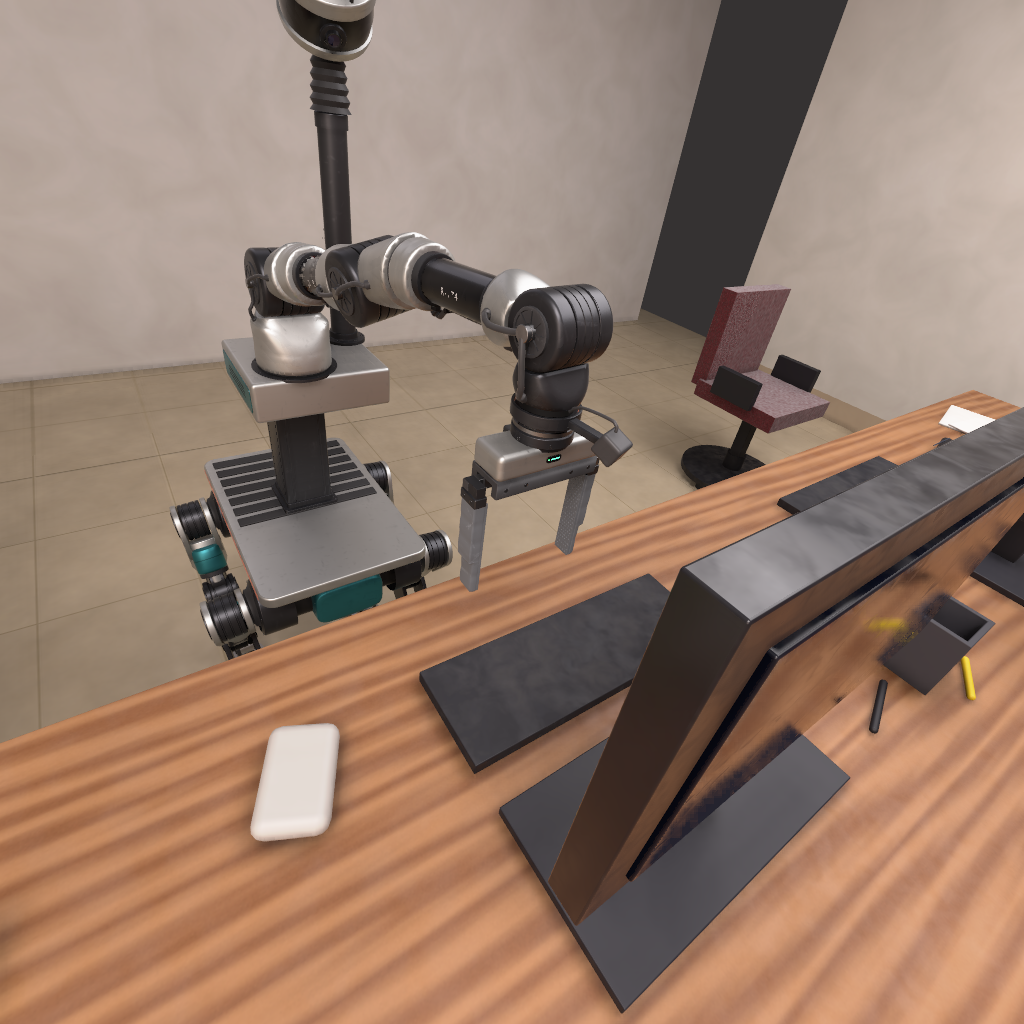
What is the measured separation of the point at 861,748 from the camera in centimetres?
83.7

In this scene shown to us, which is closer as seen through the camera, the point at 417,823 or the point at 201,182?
the point at 417,823

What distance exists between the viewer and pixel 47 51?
7.470 ft

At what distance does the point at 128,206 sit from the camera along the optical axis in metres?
2.69

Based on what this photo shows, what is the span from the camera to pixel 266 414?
101.3cm

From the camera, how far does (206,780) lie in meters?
0.68

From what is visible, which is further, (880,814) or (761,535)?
(880,814)

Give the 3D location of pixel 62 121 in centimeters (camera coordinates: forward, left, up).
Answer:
(241.0, 200.7, 174.4)

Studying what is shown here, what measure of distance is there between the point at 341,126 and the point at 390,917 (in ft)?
3.93

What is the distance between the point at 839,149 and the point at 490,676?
4120 millimetres

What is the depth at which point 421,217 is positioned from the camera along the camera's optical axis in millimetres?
3532

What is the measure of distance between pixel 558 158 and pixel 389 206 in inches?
52.63

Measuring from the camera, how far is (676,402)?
3730 mm

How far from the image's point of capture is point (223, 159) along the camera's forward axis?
9.183ft

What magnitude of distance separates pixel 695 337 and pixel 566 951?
16.974ft

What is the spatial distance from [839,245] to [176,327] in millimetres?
4116

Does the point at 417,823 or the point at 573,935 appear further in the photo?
the point at 417,823

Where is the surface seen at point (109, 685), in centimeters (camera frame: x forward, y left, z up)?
(154.8, 115.4, -49.8)

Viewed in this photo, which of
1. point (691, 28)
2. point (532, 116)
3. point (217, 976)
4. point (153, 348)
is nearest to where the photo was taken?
point (217, 976)

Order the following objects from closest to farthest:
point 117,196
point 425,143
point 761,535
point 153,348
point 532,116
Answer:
point 761,535 → point 117,196 → point 153,348 → point 425,143 → point 532,116

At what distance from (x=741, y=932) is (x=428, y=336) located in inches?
156.26

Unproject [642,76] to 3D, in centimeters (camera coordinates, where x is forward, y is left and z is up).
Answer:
(386.3, -93.4, 311.7)

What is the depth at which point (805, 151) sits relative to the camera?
3514 mm
